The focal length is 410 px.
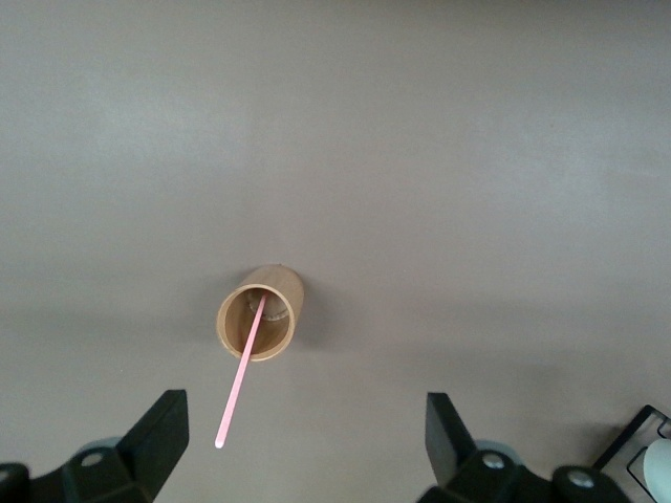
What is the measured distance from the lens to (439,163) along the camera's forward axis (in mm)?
512

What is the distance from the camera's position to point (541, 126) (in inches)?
19.91

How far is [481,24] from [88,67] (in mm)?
484

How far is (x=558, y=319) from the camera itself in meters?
0.540

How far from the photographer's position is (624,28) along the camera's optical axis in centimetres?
49.0

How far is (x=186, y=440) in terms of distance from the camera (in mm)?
147

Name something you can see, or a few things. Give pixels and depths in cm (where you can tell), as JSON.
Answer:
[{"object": "chopstick", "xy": [239, 383], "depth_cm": 38.1}, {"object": "table", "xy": [305, 440], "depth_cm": 56.5}, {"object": "tan cup", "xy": [275, 333]}]

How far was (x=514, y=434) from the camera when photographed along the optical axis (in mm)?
564

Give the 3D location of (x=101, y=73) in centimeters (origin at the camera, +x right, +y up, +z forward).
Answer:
(-29.2, 22.1, 49.6)

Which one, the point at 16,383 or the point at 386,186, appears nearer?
the point at 386,186

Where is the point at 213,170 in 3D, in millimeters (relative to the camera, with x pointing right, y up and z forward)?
(-158, 105, 512)

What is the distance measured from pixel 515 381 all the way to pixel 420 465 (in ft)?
0.583

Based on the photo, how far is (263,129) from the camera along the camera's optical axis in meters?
0.506

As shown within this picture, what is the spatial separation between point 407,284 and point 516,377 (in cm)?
20.1

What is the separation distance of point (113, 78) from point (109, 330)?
325mm

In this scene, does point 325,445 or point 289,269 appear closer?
point 289,269

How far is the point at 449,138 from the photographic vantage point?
508mm
